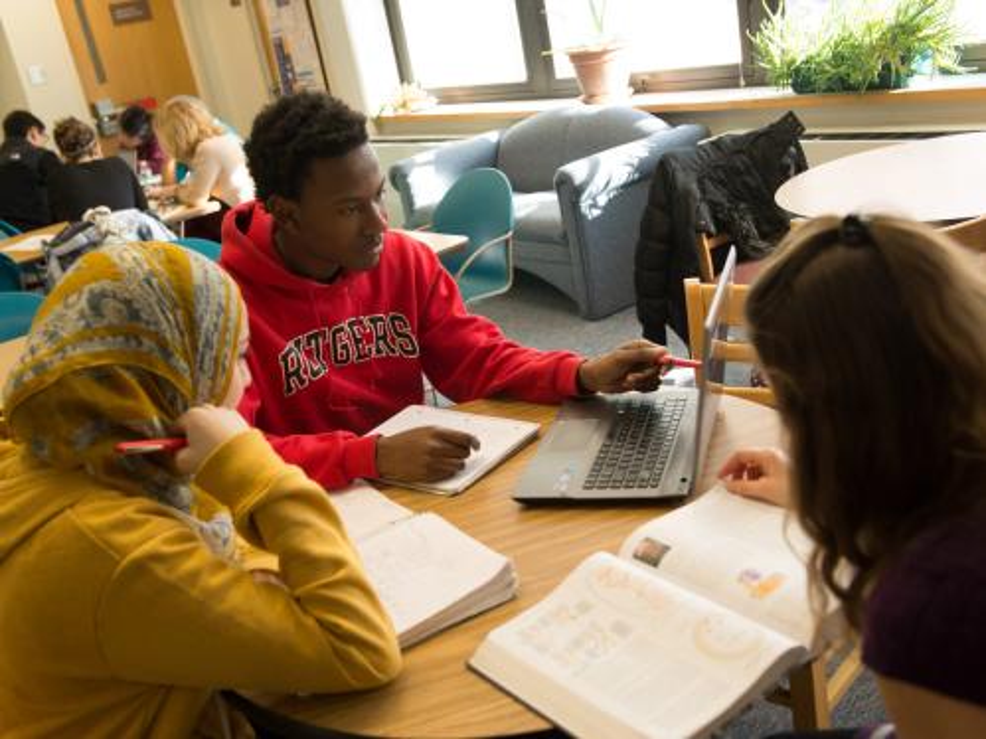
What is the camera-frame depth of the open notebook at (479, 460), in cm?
158.4
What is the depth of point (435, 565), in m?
1.201
